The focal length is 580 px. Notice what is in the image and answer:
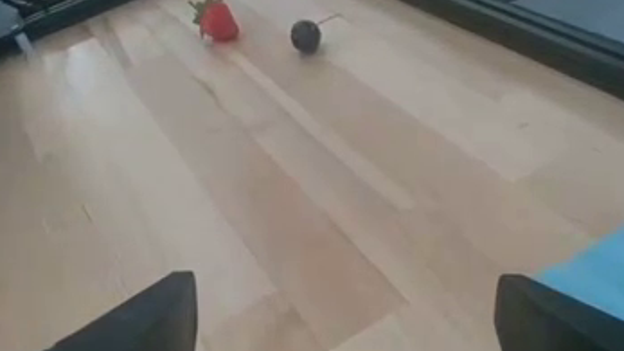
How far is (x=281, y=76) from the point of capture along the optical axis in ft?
1.52

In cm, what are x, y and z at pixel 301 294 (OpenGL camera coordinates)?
(-0.5, -5.9, -28.8)

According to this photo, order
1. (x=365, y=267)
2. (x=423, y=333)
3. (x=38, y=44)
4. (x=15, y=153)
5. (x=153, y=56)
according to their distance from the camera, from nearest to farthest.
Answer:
(x=423, y=333)
(x=365, y=267)
(x=15, y=153)
(x=153, y=56)
(x=38, y=44)

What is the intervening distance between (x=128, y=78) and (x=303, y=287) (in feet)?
1.00

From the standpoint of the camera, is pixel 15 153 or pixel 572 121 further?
pixel 15 153

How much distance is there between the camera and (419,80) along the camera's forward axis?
42.1cm

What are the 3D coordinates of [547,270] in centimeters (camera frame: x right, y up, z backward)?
(10.6, -4.3, -26.4)

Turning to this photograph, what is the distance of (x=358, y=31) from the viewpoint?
49.9 cm

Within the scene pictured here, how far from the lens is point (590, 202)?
30.0cm

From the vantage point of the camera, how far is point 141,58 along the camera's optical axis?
1.779 feet

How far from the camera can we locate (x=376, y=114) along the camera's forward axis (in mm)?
398

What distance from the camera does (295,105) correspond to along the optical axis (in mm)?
426

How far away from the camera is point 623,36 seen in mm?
1999

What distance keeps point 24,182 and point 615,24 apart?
214.8 cm

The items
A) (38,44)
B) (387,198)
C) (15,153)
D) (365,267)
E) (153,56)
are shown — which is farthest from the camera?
(38,44)

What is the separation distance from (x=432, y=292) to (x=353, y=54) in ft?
0.80

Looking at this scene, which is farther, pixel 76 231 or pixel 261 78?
pixel 261 78

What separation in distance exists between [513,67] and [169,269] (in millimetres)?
266

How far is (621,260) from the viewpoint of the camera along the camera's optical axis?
0.26 metres

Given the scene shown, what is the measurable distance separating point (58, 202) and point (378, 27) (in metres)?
0.29

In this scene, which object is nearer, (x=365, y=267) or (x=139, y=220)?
(x=365, y=267)

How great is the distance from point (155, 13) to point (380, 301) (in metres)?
0.46

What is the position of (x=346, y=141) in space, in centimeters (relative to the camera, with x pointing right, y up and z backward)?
(2.2, 2.2, -38.1)
